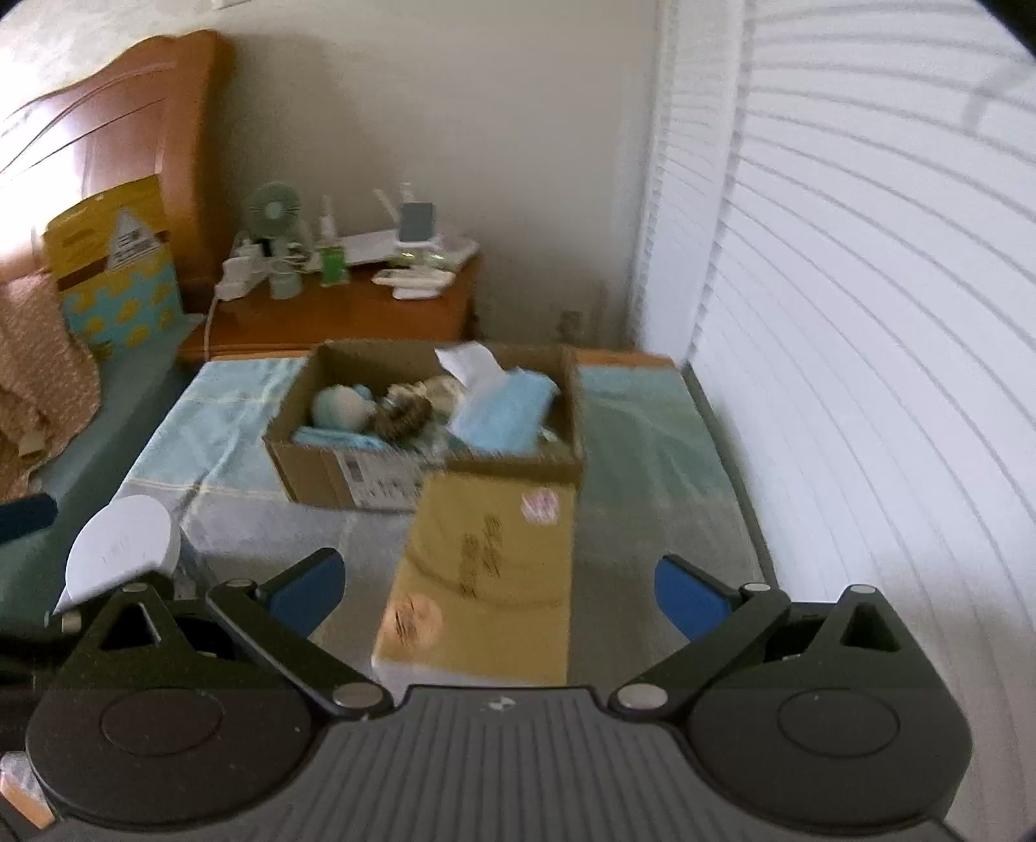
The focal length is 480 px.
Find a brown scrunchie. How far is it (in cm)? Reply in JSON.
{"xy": [401, 419], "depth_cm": 35.8}
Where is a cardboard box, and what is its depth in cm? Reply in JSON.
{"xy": [480, 600], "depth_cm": 23.6}
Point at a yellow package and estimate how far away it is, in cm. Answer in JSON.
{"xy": [109, 252], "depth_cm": 59.0}
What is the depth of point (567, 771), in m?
0.044
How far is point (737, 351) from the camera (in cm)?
41.0
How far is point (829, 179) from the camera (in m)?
0.233
